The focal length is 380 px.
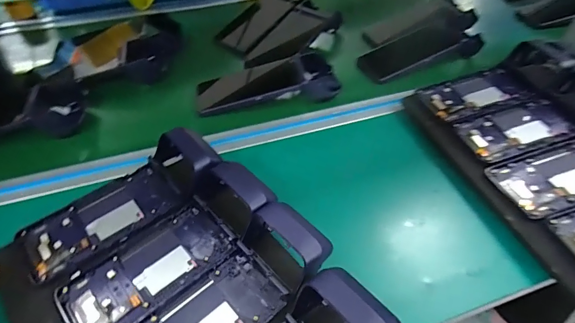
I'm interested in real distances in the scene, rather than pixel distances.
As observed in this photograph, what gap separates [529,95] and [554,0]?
0.49m

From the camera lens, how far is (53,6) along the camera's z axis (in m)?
0.81

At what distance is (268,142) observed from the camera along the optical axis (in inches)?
21.46

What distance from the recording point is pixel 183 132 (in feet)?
1.53

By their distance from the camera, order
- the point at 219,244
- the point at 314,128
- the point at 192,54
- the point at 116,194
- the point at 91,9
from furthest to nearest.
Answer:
the point at 91,9, the point at 192,54, the point at 314,128, the point at 116,194, the point at 219,244

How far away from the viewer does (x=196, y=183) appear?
1.423ft

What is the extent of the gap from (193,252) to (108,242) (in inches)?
3.80

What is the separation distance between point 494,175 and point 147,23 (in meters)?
0.64

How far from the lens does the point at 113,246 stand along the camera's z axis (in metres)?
0.41

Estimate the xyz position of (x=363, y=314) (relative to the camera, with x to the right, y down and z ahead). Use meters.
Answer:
(0.059, 0.120, 0.299)

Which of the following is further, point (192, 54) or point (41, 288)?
point (192, 54)

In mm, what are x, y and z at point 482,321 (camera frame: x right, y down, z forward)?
(535, 439, 1046)

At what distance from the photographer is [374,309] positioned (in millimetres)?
302

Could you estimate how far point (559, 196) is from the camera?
439 millimetres

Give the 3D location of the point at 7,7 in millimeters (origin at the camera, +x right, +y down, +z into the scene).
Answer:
(-600, -330, 816)

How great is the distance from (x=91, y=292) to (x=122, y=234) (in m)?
0.07

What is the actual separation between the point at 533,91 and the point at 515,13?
0.43 meters

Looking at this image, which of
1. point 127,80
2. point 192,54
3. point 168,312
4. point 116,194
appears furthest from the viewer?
point 192,54

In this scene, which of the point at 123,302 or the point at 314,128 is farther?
the point at 314,128

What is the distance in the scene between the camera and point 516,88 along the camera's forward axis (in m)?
0.58

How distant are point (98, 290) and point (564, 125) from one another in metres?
0.60

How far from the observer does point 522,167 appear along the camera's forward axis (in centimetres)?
46.9

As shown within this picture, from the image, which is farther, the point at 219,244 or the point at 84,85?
the point at 84,85
